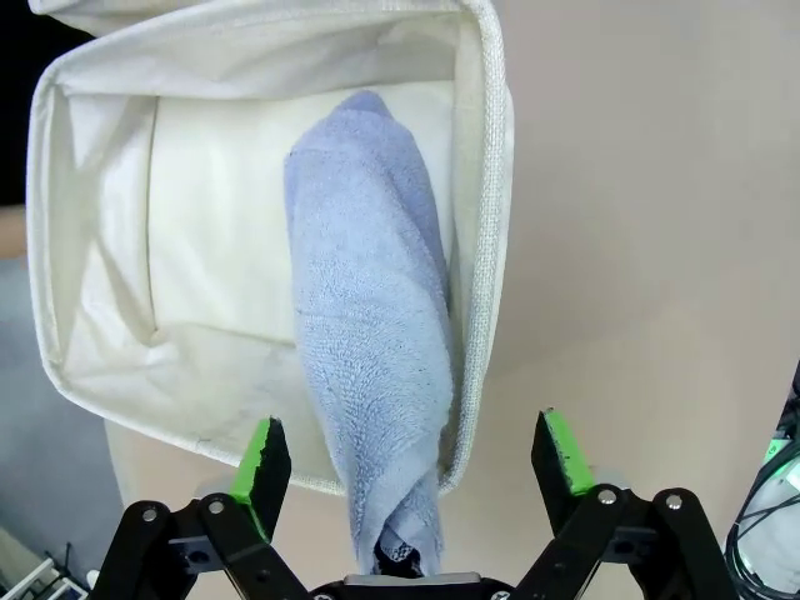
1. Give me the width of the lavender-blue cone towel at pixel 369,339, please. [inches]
About 2.3in
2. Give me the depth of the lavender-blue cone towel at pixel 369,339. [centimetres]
About 16.1cm
